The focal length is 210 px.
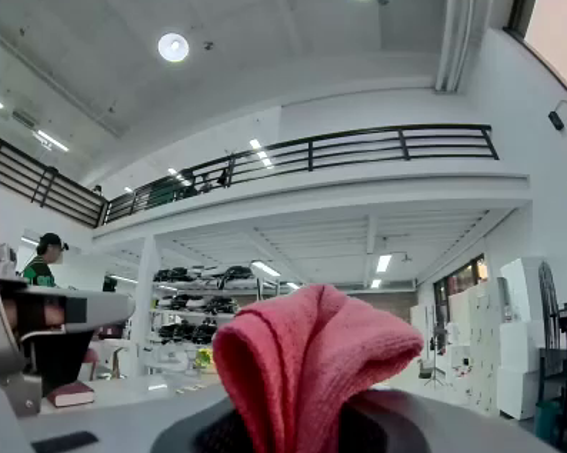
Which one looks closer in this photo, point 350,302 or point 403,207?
point 350,302

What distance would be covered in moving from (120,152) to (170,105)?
7.460 ft

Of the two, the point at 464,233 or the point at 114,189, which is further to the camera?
the point at 114,189

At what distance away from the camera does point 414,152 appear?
8.569 ft

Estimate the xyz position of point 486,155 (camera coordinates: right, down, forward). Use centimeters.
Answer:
(271.2, -111.2, 224.9)

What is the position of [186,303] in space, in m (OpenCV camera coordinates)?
(-1.397, 1.051, 2.791)

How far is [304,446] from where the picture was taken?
5.4cm

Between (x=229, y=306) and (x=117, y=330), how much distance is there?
1.467m

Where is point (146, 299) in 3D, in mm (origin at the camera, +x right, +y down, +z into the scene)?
(-2210, 1079, 3001)

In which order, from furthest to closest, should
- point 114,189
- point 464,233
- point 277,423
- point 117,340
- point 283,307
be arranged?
point 114,189
point 464,233
point 117,340
point 283,307
point 277,423

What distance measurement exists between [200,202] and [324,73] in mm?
3035

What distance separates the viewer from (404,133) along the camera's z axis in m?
2.784

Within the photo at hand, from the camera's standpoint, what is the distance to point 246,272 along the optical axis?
109.54 inches

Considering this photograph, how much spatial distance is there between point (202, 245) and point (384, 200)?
11.921ft

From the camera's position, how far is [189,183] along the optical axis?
389.7cm

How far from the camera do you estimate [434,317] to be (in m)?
4.647

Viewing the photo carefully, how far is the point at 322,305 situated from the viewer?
104 millimetres

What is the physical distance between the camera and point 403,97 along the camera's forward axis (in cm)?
324.2

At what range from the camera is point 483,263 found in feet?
9.442

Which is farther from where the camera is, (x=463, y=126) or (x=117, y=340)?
(x=463, y=126)

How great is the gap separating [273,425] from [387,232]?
385.0 cm

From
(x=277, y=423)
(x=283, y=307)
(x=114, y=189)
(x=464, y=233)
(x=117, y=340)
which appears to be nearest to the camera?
(x=277, y=423)

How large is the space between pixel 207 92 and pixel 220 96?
0.958 ft
